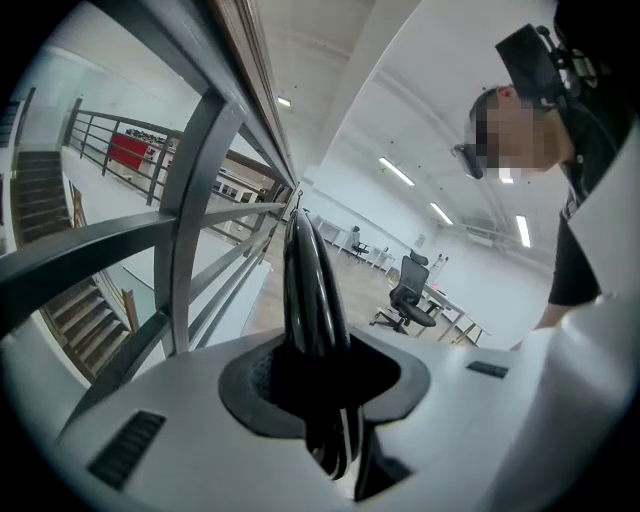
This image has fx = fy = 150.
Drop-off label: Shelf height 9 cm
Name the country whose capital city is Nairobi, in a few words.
Kenya
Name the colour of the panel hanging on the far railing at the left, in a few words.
Red
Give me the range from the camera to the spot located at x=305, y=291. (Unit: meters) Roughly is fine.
~0.1 metres
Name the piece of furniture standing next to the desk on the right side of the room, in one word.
Chair
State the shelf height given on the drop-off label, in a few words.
9 cm
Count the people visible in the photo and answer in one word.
One
